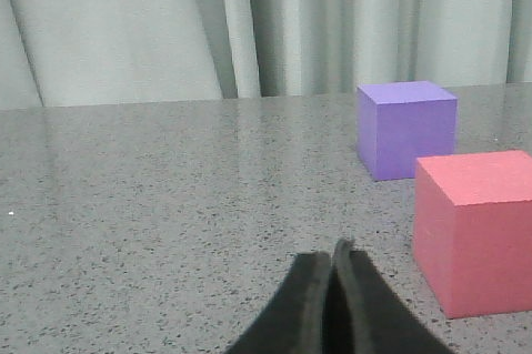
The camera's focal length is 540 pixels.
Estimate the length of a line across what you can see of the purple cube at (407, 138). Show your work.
Actual span ≈ 7.8 cm
Endpoints: (406, 82), (409, 178)
Span in pixels = sqrt((409 - 406)^2 + (178 - 82)^2) = 96 px
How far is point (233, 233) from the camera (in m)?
0.332
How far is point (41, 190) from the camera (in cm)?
40.1
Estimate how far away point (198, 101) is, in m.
0.626
